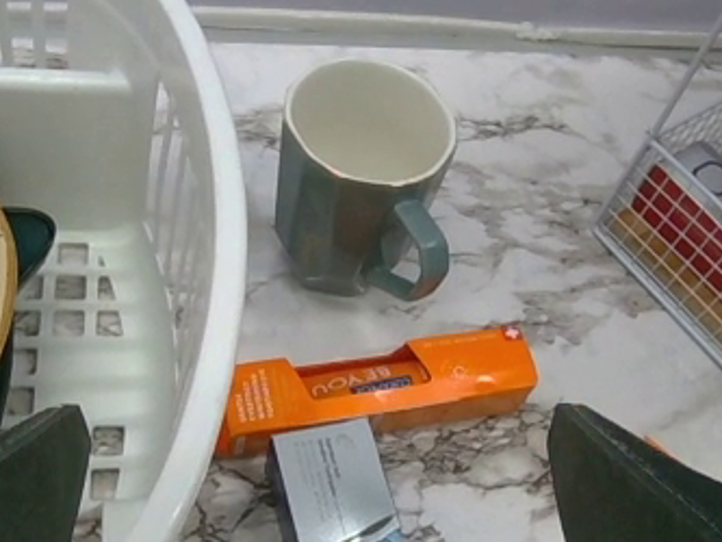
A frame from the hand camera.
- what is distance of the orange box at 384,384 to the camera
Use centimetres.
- The orange box at 384,384 appears at a camera distance of 41.7 cm.
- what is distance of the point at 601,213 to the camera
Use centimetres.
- The point at 601,213 appears at a camera distance of 53.5 cm.
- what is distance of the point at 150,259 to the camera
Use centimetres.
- The point at 150,259 appears at a camera distance of 44.9 cm.
